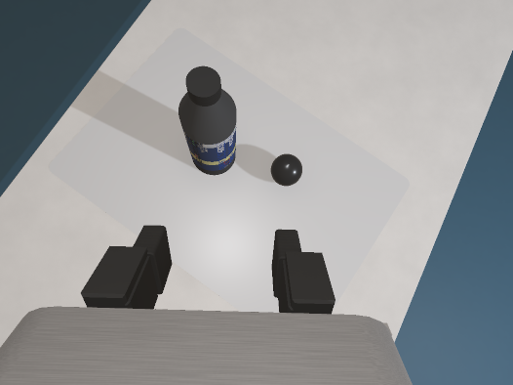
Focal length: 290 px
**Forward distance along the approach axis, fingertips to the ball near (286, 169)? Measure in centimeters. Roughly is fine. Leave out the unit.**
21

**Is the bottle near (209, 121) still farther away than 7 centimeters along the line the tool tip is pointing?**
yes

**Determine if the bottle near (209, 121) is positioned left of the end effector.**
yes

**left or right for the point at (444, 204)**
right

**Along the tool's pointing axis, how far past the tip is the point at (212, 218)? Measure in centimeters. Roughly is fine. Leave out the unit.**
19

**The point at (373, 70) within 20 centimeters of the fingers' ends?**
no

